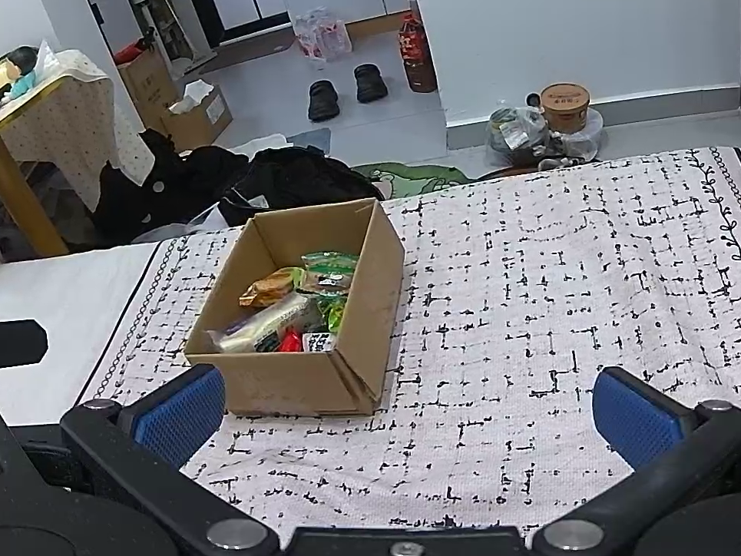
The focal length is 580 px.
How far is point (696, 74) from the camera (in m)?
1.510
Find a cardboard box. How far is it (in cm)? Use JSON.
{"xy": [342, 382], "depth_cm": 45.7}
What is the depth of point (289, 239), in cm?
64.0
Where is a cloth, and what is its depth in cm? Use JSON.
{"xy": [73, 128], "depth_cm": 127.1}
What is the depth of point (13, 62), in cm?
85.6
